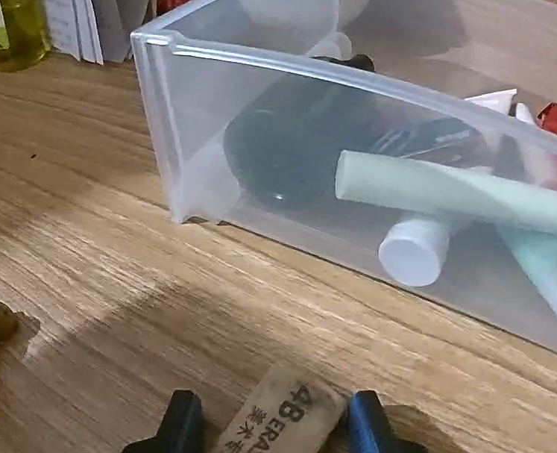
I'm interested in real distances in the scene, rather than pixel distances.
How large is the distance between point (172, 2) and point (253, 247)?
0.208 m

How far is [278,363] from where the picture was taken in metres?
0.134

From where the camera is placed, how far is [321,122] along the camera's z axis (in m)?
0.118

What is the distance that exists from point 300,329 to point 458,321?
0.177 ft

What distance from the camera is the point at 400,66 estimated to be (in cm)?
25.2

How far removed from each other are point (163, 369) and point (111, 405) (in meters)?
0.020

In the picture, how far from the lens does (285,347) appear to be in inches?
5.44

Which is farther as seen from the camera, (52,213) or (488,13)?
(488,13)

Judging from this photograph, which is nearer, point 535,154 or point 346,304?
point 535,154

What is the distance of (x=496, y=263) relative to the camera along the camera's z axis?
12.3cm

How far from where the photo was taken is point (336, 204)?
138mm

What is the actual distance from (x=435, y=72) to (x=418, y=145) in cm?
16.0

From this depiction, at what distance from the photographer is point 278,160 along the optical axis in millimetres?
136

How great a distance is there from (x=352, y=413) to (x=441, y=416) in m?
0.033

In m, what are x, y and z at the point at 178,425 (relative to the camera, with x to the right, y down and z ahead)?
(-0.023, 0.044, 0.095)

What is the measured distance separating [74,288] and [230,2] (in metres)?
0.117

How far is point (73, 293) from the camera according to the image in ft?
0.499

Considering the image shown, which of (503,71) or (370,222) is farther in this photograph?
(503,71)

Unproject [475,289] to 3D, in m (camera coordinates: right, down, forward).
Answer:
(0.062, 0.019, 0.135)

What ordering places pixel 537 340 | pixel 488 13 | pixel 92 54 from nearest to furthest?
pixel 537 340, pixel 488 13, pixel 92 54

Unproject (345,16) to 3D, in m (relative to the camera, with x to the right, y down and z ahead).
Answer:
(0.039, -0.123, 0.247)

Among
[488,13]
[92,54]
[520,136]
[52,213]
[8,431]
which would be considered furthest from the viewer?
[92,54]

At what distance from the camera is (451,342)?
139 mm
